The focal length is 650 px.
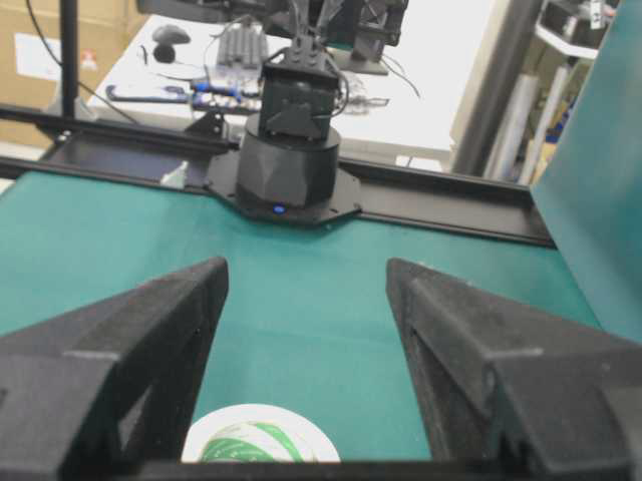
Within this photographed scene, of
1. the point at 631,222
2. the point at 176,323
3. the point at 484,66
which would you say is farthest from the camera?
the point at 484,66

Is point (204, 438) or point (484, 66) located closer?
point (204, 438)

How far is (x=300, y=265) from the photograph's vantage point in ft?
2.51

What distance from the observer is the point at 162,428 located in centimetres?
11.9

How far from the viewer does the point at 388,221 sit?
0.91 meters

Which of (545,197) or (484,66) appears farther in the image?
(484,66)

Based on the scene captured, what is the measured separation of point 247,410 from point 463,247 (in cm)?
51.1

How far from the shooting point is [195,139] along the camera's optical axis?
1018 millimetres

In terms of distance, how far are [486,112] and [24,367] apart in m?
4.12

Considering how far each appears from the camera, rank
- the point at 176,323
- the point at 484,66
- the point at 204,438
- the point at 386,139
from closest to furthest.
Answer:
the point at 176,323
the point at 204,438
the point at 386,139
the point at 484,66

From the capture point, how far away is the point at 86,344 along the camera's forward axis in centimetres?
9.2

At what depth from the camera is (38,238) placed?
71.2cm

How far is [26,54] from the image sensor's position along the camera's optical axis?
3.19 m

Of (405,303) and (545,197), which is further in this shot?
(545,197)

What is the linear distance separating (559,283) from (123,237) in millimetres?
550

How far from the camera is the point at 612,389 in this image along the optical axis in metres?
0.08

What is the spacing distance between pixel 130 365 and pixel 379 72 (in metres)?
2.02

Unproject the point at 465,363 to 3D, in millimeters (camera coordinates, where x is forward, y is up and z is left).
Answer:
(97, -17, -22)

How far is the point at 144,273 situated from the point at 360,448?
0.31 meters

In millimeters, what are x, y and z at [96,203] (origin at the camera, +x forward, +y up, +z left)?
(806, 57, 273)

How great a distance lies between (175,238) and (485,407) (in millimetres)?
704

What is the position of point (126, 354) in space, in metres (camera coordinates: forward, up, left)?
(0.091, -0.015, 0.027)

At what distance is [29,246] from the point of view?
2.287 feet
